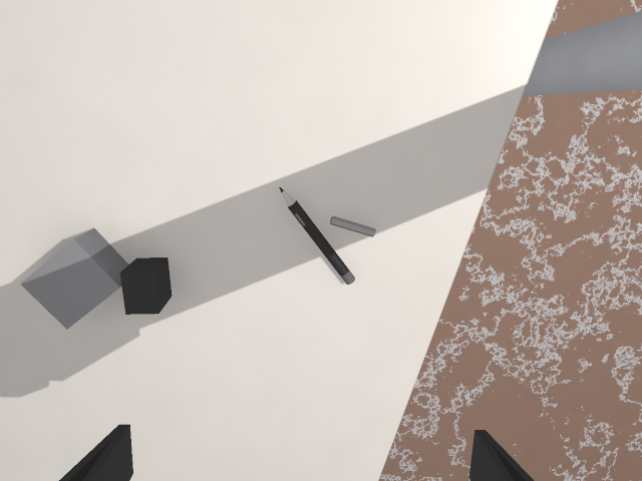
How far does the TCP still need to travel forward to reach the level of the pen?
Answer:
approximately 11.4 inches
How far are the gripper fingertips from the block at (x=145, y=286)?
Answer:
approximately 11.7 inches
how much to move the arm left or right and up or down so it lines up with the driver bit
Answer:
right by 1.6 inches, then up by 0.7 inches
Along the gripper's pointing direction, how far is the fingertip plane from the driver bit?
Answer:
approximately 11.4 inches
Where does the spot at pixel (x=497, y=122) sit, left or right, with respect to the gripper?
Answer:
right
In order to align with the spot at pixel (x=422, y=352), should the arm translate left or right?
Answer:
right
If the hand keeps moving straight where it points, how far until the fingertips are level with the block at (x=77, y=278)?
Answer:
approximately 10.2 inches
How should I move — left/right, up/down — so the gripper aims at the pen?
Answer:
right by 0.4 inches, then up by 0.2 inches
